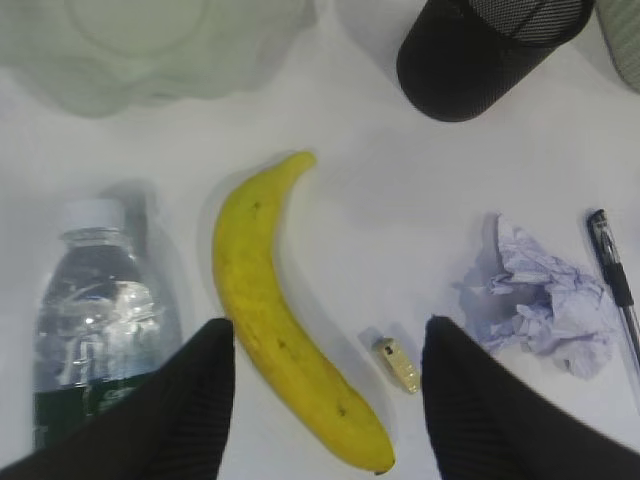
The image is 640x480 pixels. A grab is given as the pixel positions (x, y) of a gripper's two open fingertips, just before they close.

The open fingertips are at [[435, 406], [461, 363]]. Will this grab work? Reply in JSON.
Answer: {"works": false, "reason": "misses"}

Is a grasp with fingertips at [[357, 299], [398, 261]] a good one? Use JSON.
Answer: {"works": false, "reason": "misses"}

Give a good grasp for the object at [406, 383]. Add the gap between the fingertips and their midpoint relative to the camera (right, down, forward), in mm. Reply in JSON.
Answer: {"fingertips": [[372, 381], [415, 346]], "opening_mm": 34, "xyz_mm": [45, 86, 304]}

